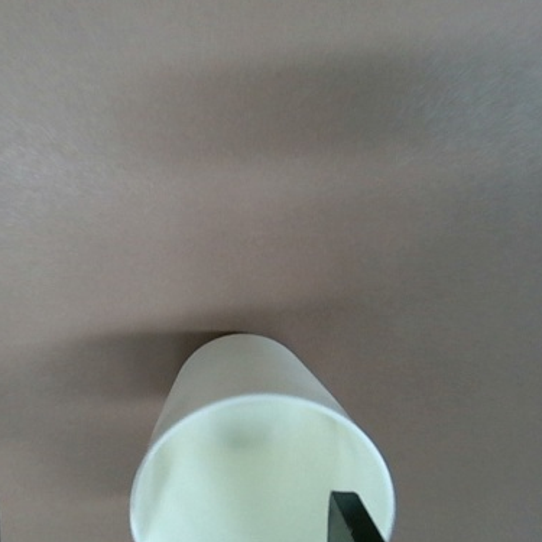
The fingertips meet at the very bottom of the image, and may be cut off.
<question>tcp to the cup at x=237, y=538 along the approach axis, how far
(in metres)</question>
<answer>Close to 0.034 m.</answer>
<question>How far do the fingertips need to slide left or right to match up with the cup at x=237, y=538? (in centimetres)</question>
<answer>About 2.4 cm to the right, I think.</answer>
